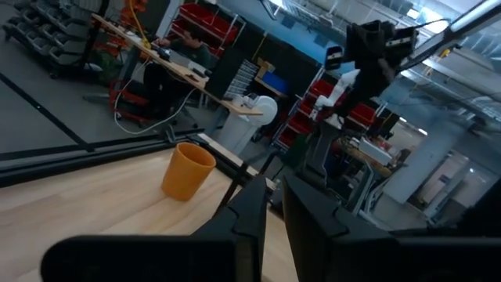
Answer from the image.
The arm's lateral step to align the jaws with the orange mug is 127 millimeters left.
Projected onto the approach axis, the distance from the fingertips to the orange mug comes to 349 millimeters.
